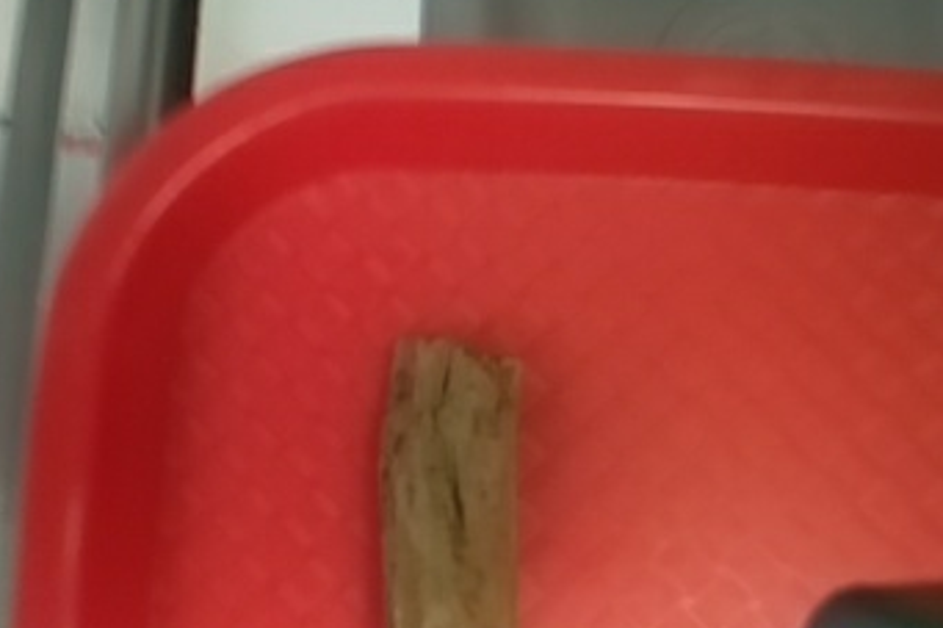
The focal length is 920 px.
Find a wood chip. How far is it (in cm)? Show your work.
Pixel: (446, 540)
Edge pixels: (384, 539), (517, 540)
Apparent size = sqrt((517 - 384)**2 + (540 - 539)**2) = 133 px
Physical size ~ 2.1 cm
Depth = focal length * physical size / apparent size = 920 * 2.1 / 133 = 14.5 cm
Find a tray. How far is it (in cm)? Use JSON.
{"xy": [930, 374], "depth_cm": 15.3}
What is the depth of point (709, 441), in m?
0.15
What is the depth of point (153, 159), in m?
0.15
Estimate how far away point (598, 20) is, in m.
0.17
